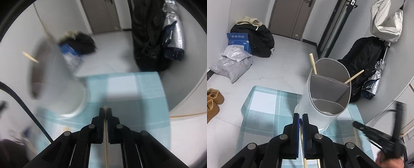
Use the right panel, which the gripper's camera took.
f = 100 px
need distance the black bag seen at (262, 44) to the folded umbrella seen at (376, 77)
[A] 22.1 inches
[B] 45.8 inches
B
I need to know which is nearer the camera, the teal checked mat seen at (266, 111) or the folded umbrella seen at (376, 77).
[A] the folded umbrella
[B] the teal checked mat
B
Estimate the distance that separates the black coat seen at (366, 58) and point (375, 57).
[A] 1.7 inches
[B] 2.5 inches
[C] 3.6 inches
B
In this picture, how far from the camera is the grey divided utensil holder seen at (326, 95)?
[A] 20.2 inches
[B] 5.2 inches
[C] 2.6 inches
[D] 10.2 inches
D
